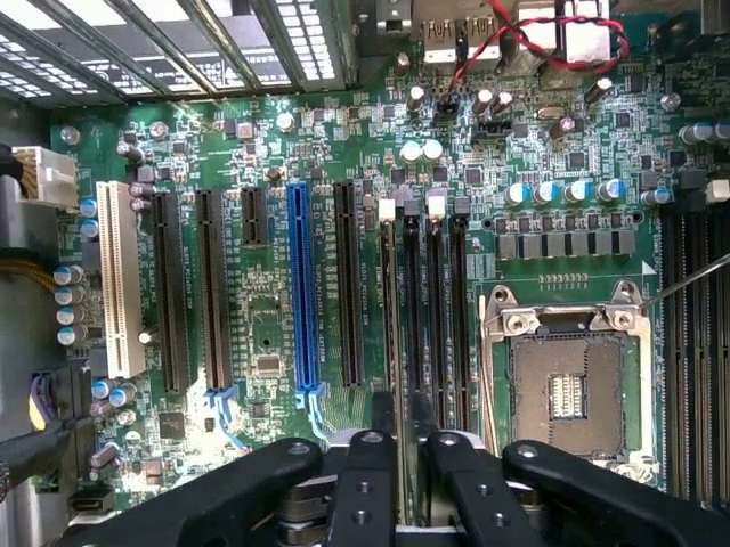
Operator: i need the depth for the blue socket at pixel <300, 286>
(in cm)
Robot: 19.6 cm
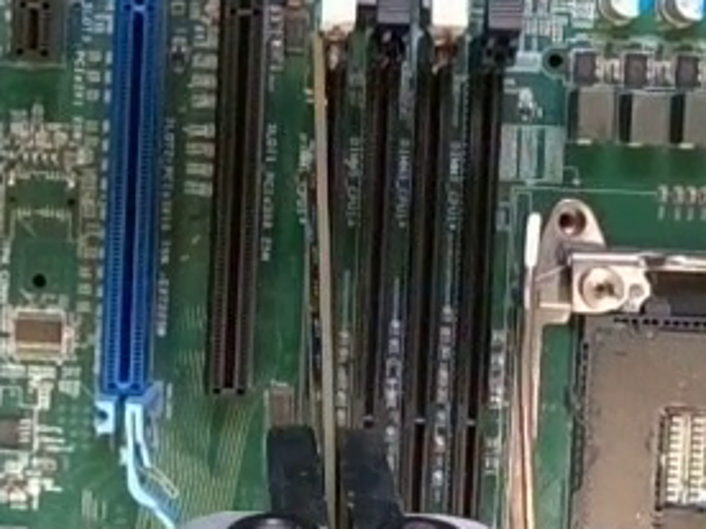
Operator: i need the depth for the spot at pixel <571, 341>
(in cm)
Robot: 20.9 cm
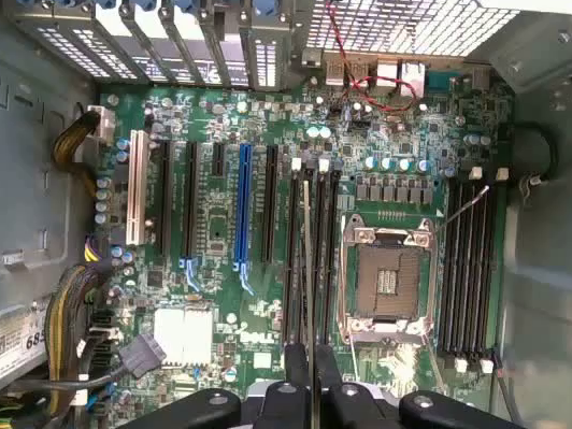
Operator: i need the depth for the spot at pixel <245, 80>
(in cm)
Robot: 32.0 cm
